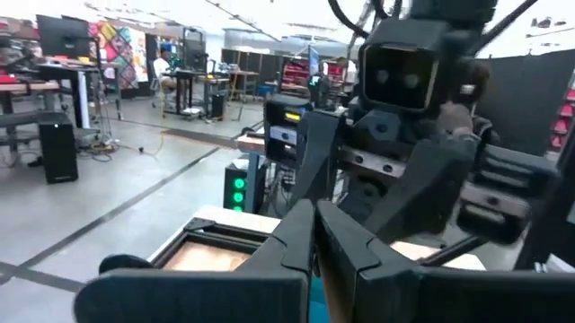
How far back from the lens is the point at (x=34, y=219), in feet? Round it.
7 feet
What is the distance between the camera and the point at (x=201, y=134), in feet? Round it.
16 feet
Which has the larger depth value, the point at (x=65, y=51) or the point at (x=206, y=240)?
the point at (x=65, y=51)
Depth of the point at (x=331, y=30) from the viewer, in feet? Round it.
16 feet
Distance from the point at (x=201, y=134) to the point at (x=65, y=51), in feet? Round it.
7 feet
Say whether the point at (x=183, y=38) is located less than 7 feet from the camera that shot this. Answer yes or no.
no
